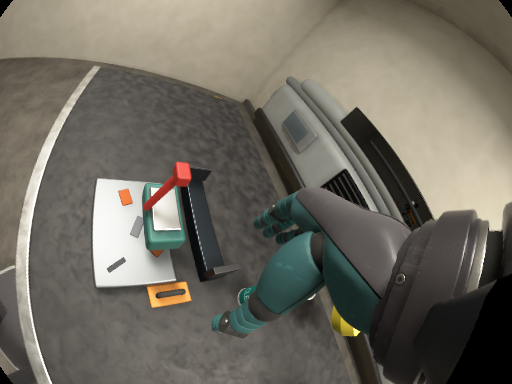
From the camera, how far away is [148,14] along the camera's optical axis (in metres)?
1.440

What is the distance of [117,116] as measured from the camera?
1.718ft

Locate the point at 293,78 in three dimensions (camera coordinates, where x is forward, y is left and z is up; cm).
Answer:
(260.3, -60.8, 184.0)

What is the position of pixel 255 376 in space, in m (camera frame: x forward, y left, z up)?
(0.329, 0.001, -0.499)

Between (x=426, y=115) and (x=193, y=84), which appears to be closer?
(x=426, y=115)

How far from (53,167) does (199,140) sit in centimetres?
56.8

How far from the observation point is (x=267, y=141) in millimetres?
2976

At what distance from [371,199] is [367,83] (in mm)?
1489

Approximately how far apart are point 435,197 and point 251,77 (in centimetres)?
346.2

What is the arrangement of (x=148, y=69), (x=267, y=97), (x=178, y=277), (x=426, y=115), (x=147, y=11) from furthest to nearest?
1. (x=267, y=97)
2. (x=148, y=69)
3. (x=147, y=11)
4. (x=426, y=115)
5. (x=178, y=277)

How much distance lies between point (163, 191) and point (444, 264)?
33.5 centimetres

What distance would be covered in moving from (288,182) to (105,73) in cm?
241.2

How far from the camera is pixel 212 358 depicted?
1.034 ft

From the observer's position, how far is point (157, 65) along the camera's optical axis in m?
2.238

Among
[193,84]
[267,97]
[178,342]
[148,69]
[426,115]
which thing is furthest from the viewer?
[267,97]

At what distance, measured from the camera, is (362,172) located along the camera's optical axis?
179.8cm

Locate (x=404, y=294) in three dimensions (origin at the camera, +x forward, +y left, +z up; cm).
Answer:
(3.2, -3.9, -2.7)

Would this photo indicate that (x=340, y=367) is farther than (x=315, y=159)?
No

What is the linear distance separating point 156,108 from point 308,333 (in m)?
1.074

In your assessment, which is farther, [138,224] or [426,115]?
[426,115]

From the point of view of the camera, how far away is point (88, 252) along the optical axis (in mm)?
286

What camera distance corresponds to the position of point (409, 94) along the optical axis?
4.664ft

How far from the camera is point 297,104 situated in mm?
2457
